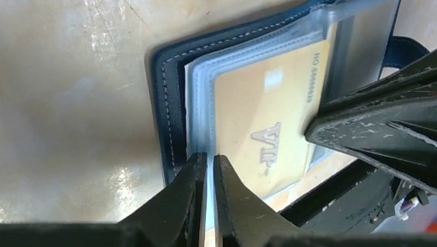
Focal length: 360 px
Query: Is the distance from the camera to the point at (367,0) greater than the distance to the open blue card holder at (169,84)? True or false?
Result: true
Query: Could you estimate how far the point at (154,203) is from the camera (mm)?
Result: about 92mm
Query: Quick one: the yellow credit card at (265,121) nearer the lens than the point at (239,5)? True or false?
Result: false
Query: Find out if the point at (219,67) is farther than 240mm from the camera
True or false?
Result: false
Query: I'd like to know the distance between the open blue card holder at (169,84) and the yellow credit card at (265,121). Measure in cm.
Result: about 5.2cm
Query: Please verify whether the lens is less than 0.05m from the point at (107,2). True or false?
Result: false
